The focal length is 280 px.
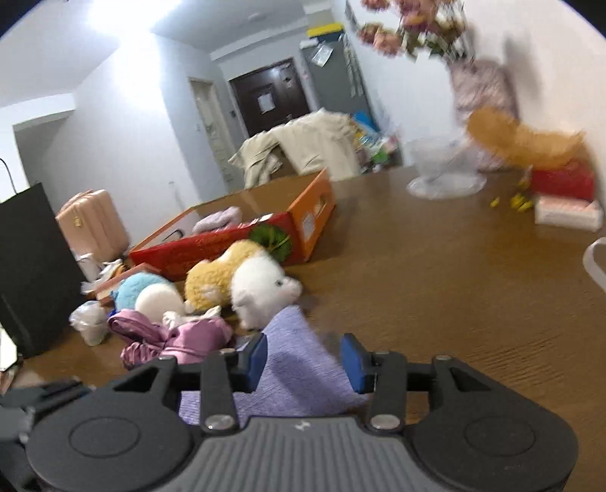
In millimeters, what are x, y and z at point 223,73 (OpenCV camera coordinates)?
(-1396, -3430, 3790)

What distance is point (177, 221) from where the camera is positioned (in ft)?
1.83

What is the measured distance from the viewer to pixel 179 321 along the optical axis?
252 mm

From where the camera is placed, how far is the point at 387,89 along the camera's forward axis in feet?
5.15

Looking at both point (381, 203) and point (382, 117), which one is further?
point (382, 117)

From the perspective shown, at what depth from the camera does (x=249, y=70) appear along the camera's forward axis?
375.2cm

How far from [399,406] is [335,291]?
222 mm

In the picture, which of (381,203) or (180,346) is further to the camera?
(381,203)

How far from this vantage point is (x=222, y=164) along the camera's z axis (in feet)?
11.86

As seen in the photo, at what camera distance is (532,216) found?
0.28m

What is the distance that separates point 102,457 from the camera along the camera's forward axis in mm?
35

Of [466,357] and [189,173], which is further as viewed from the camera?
[189,173]

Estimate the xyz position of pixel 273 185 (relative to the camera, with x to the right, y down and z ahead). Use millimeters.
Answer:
(-64, -176, 542)

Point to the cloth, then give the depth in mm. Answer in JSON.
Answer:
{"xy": [299, 367], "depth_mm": 162}

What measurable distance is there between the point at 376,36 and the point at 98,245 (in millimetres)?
904

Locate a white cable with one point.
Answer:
(589, 263)

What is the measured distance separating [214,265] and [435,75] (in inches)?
39.60

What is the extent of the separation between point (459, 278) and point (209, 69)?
4761 mm

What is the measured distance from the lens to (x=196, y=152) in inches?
112.00
